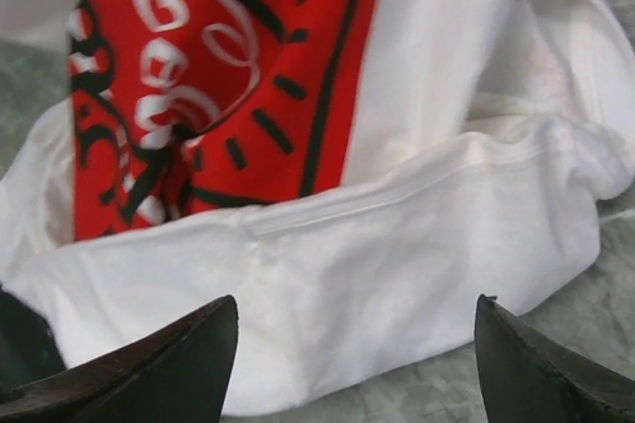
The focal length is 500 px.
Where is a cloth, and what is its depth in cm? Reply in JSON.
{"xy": [502, 117], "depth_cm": 23.8}
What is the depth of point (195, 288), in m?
0.237
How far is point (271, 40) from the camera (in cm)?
21.8
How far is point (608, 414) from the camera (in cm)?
6.7
